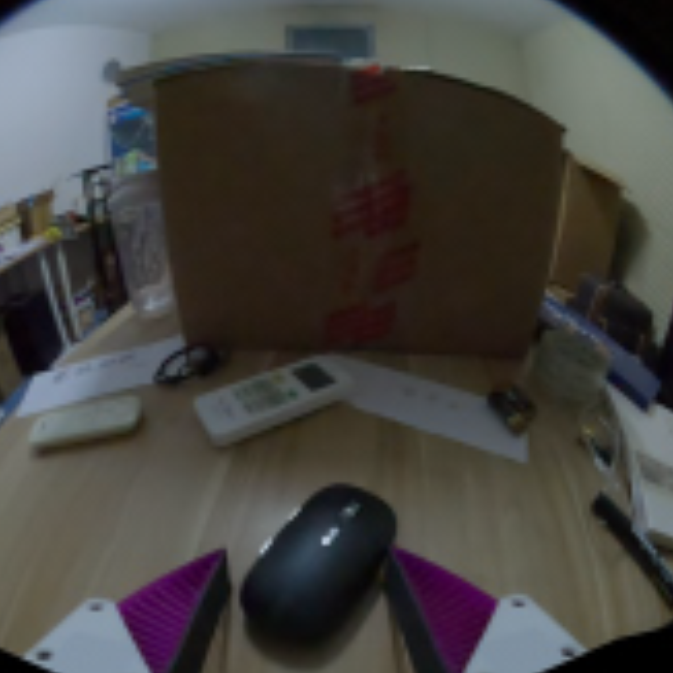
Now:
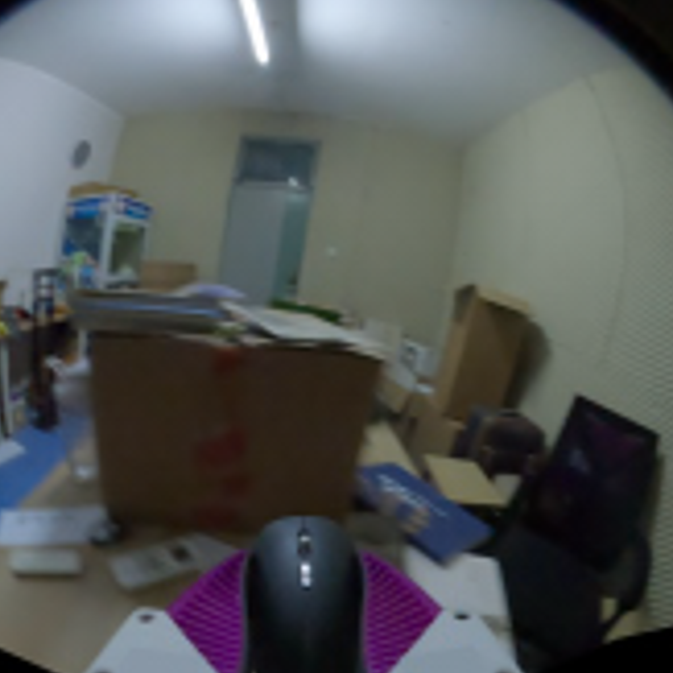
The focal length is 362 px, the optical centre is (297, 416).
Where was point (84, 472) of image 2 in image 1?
[155, 304]
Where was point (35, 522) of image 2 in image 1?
[77, 375]
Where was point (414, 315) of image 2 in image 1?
hidden
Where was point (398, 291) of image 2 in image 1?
hidden
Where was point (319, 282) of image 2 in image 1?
hidden
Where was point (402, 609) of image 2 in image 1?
on the gripper
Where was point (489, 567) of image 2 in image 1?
out of view
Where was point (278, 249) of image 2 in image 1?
hidden
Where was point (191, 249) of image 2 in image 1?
hidden
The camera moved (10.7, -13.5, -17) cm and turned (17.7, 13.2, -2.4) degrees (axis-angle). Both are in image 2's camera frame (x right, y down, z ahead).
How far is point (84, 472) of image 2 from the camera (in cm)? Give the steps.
In image 1: (155, 304)
Lens distortion: too large to triangulate
Depth ≈ 60.0 cm
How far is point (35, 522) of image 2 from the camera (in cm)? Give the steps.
In image 1: (77, 375)
Lens distortion: too large to triangulate
Depth ≈ 46.5 cm
